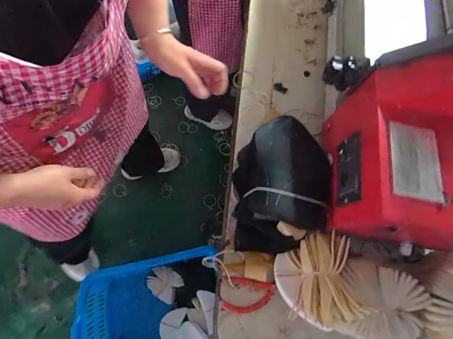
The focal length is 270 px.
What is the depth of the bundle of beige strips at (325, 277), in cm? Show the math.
Endpoints: (332, 231), (332, 323)
Actual size ≈ 13.7 cm
Size in the image = 323 − 231 = 92 px
Distance from the camera = focal length × actual size / size in the image = 270 × 13.7 / 92 = 40.2 cm
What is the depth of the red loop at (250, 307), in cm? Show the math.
Endpoints: (220, 297), (271, 297)
Actual size ≈ 8.3 cm
Size in the image = 271 − 220 = 51 px
Distance from the camera = focal length × actual size / size in the image = 270 × 8.3 / 51 = 43.9 cm
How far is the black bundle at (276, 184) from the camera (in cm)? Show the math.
Endpoints: (281, 115), (281, 252)
Actual size ≈ 22.4 cm
Size in the image = 252 − 115 = 137 px
Distance from the camera = focal length × actual size / size in the image = 270 × 22.4 / 137 = 44.1 cm
